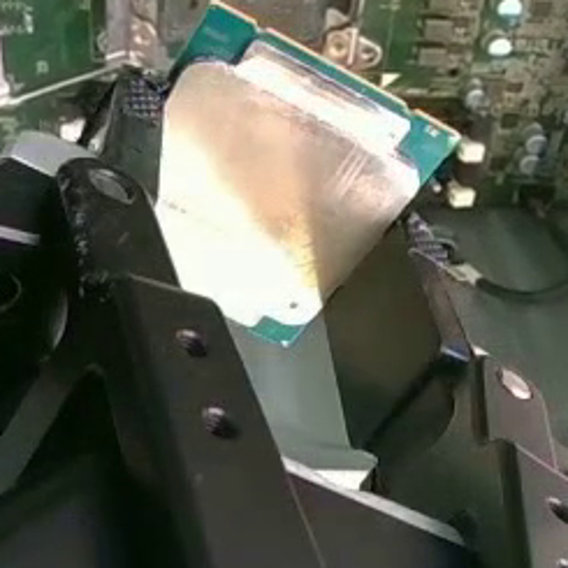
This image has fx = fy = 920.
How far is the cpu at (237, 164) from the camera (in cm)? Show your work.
Real size ≈ 4.0 cm
Opposite edges: (161, 122), (375, 242)
Size in the image = √((375 − 161)² + (242 − 122)²) = 245 px
Distance from the camera = focal length × real size ÷ size in the image = 920 × 4.0 ÷ 245 = 15.0 cm
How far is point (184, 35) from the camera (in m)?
0.33
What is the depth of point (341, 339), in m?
0.15
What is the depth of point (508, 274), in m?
0.34
